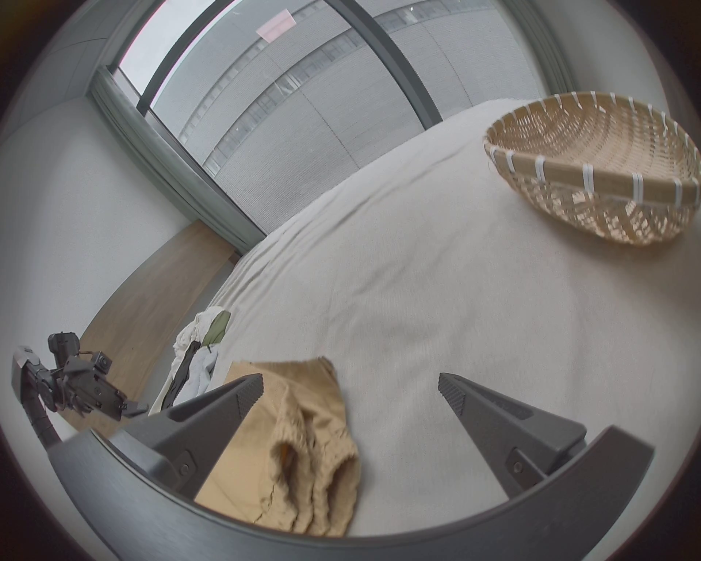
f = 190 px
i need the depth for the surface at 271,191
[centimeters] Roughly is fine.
about 119 centimeters
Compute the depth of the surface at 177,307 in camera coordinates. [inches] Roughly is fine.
about 32 inches
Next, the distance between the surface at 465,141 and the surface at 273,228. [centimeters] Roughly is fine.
about 126 centimeters
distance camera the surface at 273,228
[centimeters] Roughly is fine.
about 130 centimeters
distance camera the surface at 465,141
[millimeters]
about 365 millimeters
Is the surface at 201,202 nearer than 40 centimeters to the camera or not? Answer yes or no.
no
